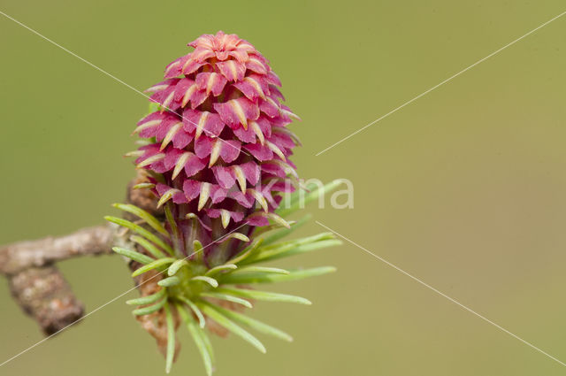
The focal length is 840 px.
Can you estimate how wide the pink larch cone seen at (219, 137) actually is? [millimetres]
10 mm
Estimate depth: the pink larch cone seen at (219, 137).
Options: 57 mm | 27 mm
57 mm
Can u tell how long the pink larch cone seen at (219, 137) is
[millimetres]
15 mm
